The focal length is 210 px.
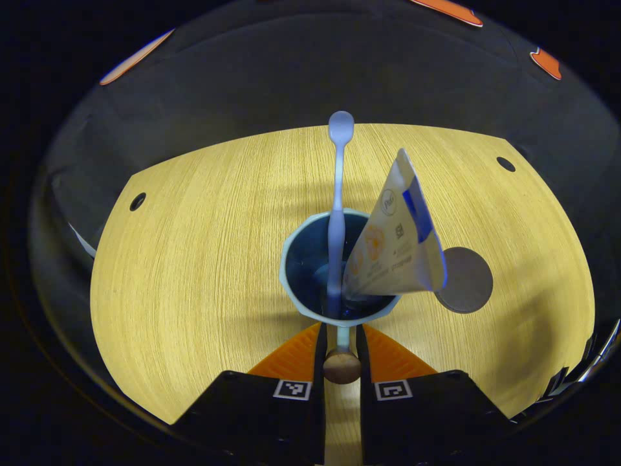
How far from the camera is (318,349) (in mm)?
96

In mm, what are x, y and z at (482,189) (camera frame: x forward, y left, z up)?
(258, -291, 90)

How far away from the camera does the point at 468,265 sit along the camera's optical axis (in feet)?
0.660

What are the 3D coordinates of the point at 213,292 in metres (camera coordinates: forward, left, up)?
(0.232, 0.124, -0.083)

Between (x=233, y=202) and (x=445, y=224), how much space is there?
0.309 metres

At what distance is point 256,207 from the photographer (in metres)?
0.287

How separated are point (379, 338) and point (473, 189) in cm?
31.9

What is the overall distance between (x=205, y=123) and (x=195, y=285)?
1.133 ft

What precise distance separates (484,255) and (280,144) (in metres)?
0.399

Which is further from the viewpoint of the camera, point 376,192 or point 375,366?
point 376,192

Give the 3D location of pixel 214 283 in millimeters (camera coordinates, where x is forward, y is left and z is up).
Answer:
(238, 125, -71)

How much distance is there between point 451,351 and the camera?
0.504ft

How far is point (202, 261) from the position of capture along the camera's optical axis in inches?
10.08

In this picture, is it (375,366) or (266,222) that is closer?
(375,366)

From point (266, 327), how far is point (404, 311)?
15.4 centimetres

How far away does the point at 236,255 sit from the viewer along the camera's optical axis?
0.831 feet

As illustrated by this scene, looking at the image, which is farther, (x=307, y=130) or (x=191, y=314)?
(x=307, y=130)

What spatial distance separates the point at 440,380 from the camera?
0.052 m

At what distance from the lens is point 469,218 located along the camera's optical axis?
0.236m

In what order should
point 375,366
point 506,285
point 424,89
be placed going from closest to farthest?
point 375,366 < point 506,285 < point 424,89

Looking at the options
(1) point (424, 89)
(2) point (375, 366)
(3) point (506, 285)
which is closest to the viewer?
(2) point (375, 366)

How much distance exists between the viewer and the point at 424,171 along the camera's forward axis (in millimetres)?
290

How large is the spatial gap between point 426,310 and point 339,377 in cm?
15.1
